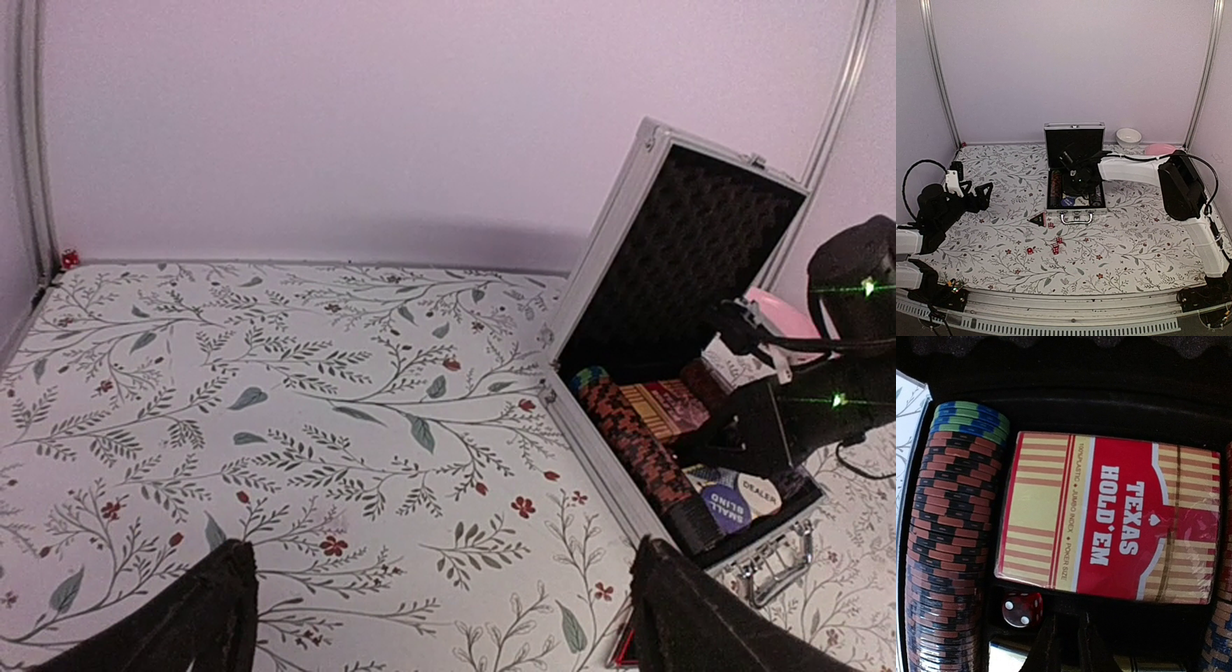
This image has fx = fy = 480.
> Could you check which is nearer to the camera, the point at <78, 69> or the point at <650, 574>?
A. the point at <78, 69>
B. the point at <650, 574>
B
> Which is closer: the point at <446, 212>, the point at <678, 442>?
A. the point at <678, 442>
B. the point at <446, 212>
A
> Which one is more in the foreground, the point at <138, 562> or the case lid seen at <671, 208>?
A. the point at <138, 562>
B. the case lid seen at <671, 208>
A
